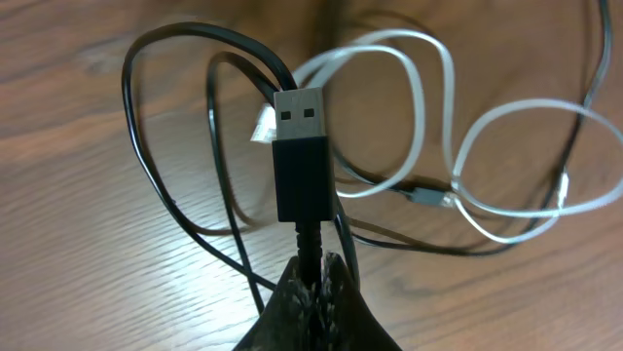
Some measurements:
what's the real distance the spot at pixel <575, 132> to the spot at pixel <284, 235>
~0.260 m
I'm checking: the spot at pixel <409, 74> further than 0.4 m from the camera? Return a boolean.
False
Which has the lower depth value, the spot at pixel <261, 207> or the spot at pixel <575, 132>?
The spot at pixel <261, 207>
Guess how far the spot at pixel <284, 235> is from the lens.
~0.232 m
